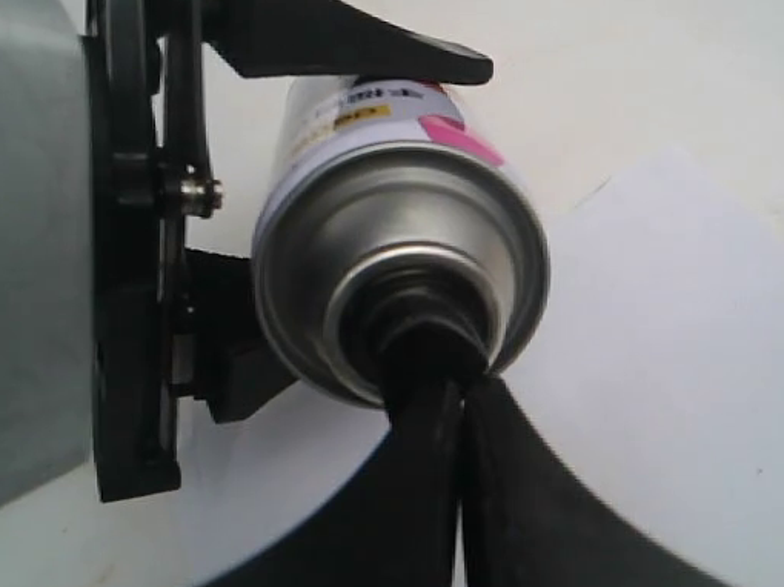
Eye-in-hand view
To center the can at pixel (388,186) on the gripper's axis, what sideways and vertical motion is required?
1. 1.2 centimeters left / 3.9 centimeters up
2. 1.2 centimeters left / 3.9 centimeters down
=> 1. 1.2 centimeters left / 3.9 centimeters up
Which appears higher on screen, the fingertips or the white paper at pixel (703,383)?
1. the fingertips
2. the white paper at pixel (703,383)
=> 2. the white paper at pixel (703,383)
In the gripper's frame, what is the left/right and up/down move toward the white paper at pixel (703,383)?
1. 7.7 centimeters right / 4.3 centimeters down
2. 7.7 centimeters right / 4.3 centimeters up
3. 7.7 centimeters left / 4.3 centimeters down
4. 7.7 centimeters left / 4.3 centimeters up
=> 1. 7.7 centimeters right / 4.3 centimeters down
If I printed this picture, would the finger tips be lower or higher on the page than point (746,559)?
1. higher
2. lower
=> 1. higher
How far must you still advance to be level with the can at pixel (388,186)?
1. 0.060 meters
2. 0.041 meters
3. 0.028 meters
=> 3. 0.028 meters
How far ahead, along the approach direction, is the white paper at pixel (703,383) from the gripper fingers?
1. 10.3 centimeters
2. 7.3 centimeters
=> 1. 10.3 centimeters
